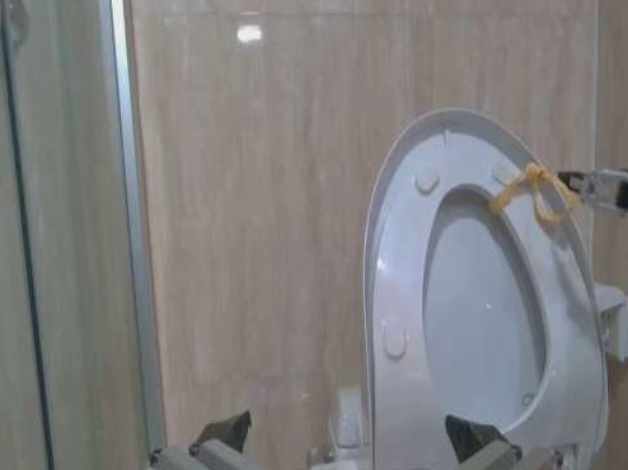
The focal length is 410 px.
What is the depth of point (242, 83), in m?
0.898
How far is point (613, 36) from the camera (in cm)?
95.5
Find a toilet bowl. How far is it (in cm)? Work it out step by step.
Position in the image: (483, 319)
Opposite edges: (365, 376), (602, 343)
Size in the image = √((602 − 365)² + (376 − 343)²) = 239 px
Physical size ≈ 38.3 cm
Distance from the camera = focal length × physical size / size in the image = 410 × 38.3 / 239 = 65.7 cm
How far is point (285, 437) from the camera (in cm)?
96.6
